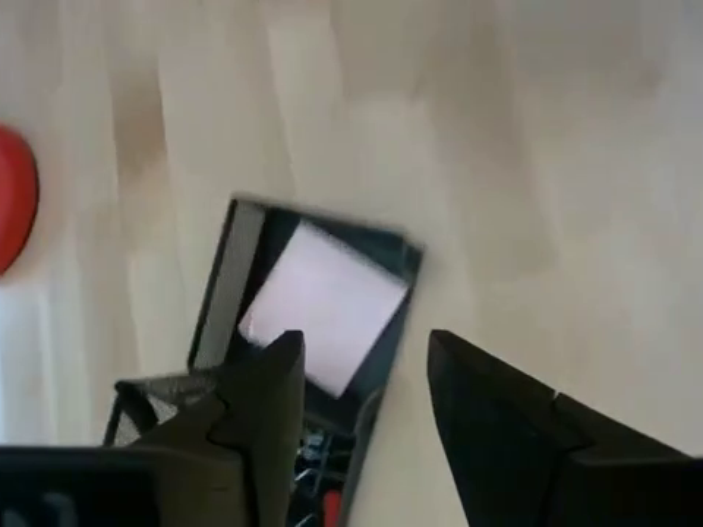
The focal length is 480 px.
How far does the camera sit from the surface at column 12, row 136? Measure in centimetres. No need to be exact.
36 centimetres
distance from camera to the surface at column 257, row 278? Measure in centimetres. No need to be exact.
30 centimetres
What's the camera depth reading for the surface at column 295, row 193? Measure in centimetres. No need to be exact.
30 centimetres
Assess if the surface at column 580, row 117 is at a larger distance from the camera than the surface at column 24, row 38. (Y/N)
N
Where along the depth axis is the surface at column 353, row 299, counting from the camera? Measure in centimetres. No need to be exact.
28 centimetres
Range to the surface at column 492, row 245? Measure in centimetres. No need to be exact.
27 centimetres
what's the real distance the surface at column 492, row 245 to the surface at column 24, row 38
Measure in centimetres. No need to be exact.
42 centimetres
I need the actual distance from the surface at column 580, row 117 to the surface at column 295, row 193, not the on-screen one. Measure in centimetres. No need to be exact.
16 centimetres
